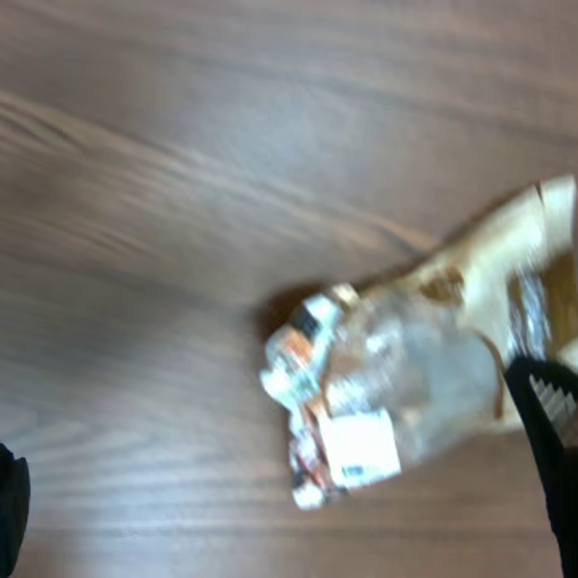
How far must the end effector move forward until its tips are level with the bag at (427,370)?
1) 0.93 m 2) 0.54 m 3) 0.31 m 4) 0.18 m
4
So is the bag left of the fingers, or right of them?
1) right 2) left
1
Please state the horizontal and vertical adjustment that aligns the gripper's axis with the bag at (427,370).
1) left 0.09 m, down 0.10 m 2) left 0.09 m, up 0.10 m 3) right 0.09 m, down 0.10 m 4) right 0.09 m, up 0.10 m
3
